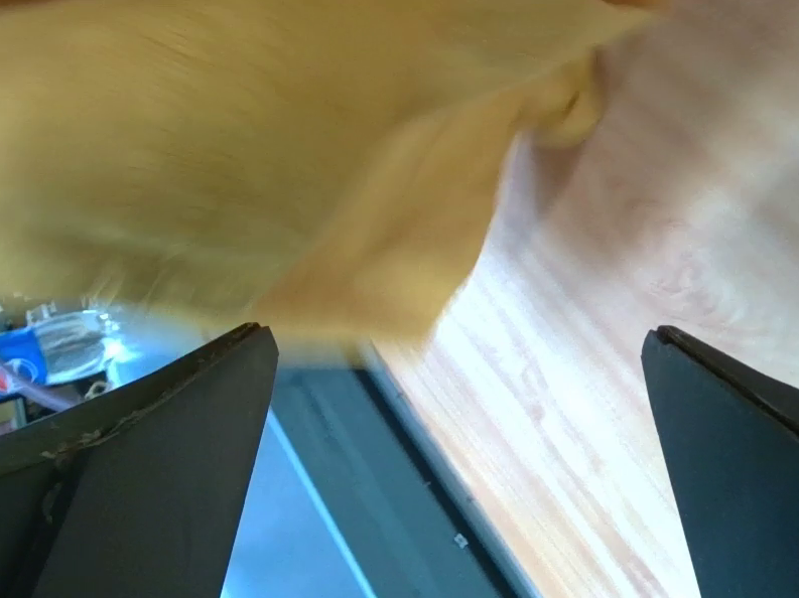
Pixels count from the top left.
Is the blurred yellow shirt at (200, 127) inside 6 in of the manipulator's finger tips? True or false?
true
